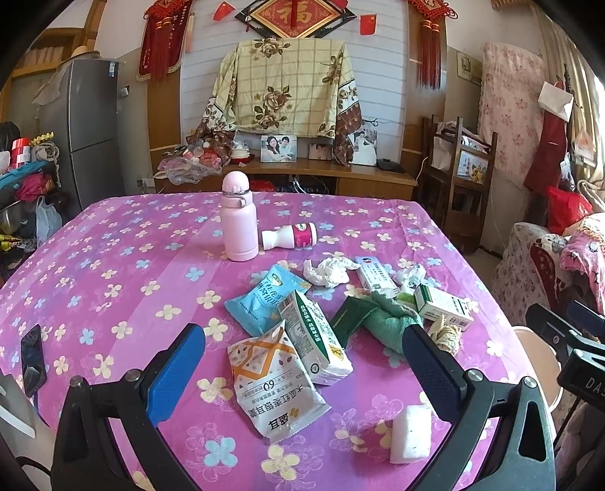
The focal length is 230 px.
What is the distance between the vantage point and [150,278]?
0.38m

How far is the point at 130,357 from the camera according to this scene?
238 millimetres

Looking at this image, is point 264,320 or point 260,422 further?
point 264,320

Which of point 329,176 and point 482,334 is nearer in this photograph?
point 482,334

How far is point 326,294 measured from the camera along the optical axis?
373 mm

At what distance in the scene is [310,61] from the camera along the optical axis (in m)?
1.12

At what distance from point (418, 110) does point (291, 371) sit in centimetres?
191.2

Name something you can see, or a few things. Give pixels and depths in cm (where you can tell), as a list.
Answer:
- phone (32, 359)
- pink bottle (238, 219): 39.4 cm
- blue packet (265, 298): 32.6 cm
- pink flowered tablecloth (114, 264): 40.7 cm
- small white bottle (289, 236): 46.0 cm
- milk carton (314, 336): 23.6 cm

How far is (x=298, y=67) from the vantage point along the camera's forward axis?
45.01 inches

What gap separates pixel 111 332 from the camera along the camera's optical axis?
0.864 feet

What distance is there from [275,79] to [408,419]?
1.72m

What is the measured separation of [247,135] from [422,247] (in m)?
1.45

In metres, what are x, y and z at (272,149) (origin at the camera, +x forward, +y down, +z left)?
(1.474, -0.762, 0.204)

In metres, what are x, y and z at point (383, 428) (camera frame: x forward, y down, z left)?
(0.189, 0.181, -0.088)

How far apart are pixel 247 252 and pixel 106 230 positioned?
0.55 meters

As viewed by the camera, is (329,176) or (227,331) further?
(329,176)

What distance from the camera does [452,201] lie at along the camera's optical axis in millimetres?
1218

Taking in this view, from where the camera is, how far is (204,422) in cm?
18.8
